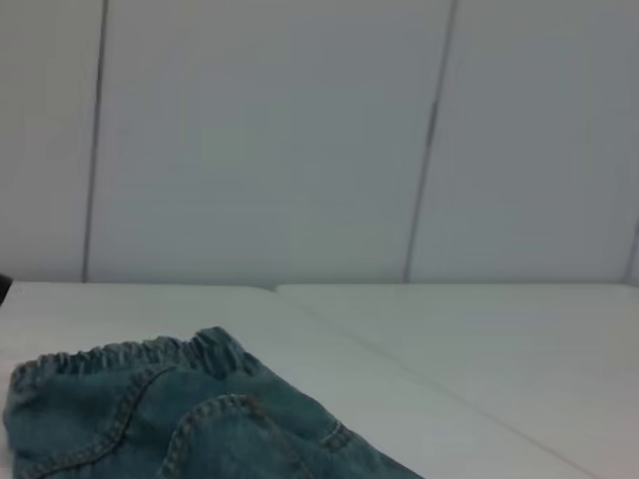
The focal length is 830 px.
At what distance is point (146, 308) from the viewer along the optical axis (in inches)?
29.55

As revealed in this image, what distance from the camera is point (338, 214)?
0.919 m

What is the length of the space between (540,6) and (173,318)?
0.548m

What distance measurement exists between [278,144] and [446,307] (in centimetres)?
25.8

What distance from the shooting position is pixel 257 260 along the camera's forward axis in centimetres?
88.9

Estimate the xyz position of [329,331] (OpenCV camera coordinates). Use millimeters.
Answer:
(9, 85, 764)

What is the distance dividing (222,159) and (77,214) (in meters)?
0.152

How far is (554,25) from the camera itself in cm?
97.4

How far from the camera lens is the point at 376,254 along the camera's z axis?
37.66 inches

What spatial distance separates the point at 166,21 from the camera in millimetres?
775

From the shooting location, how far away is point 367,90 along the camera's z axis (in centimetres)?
89.0

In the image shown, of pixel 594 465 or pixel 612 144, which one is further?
pixel 612 144

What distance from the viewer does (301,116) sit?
0.864 m

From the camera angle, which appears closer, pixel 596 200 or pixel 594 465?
pixel 594 465

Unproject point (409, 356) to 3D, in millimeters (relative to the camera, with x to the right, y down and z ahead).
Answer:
(77, 101, 721)

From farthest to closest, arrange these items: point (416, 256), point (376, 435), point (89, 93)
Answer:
point (416, 256)
point (89, 93)
point (376, 435)

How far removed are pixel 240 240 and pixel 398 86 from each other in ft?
0.778

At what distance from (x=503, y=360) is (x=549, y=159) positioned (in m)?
0.363

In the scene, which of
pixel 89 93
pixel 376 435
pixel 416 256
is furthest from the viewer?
pixel 416 256

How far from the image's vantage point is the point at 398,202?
94.9cm

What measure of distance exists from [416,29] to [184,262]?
0.346 m

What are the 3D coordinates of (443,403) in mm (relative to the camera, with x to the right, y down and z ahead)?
(92, 121, 618)

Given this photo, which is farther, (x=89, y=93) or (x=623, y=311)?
(x=623, y=311)
